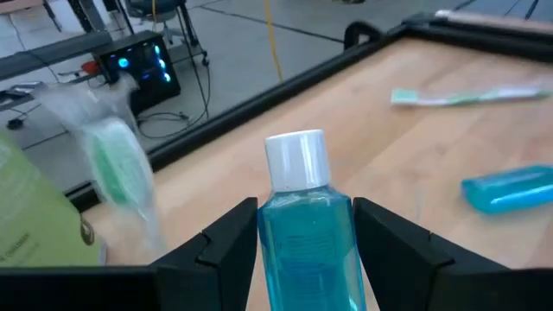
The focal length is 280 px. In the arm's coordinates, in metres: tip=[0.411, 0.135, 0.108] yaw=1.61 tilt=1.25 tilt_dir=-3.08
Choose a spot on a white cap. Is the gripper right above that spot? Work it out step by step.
White cap: at (296, 160)
Going straight down, the gripper lands at: (304, 207)
Offset right in the image ~ -0.002 m
Offset up in the image ~ 0.003 m
Image right, in the arm's axes = (cos(yaw), sin(yaw)) = (cos(1.61), sin(1.61)) = (-0.039, 0.999)
Image up, in the arm's axes = (-sin(yaw), cos(yaw)) = (-0.999, -0.039)
Move = offset right * image right + offset up * image up = -0.002 * (-0.039, 0.999) + 0.003 * (-0.999, -0.039) = (-0.003, -0.002) m
New position = tip + move = (0.411, 0.135) + (-0.003, -0.002) = (0.408, 0.133) m
Distance to move = sqrt((-0.003)**2 + (-0.002)**2) = 0.004 m
Lined up (within 0.02 m)? 0.004 < 0.02, so yes
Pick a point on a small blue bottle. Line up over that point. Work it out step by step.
Small blue bottle: at (304, 229)
Going straight down, the gripper lands at: (304, 207)
Offset right in the image ~ -0.001 m
Offset up in the image ~ -0.016 m
Image right, in the arm's axes = (cos(yaw), sin(yaw)) = (cos(1.61), sin(1.61)) = (-0.039, 0.999)
Image up, in the arm's axes = (-sin(yaw), cos(yaw)) = (-0.999, -0.039)
Move = offset right * image right + offset up * image up = -0.001 * (-0.039, 0.999) + (-0.016) * (-0.999, -0.039) = (0.016, 0.000) m
New position = tip + move = (0.411, 0.135) + (0.016, 0.000) = (0.427, 0.135) m
Distance to move = sqrt(0.016**2 + 0.000**2) = 0.016 m
Lined up already (within 0.02 m)? 0.016 < 0.02, so yes
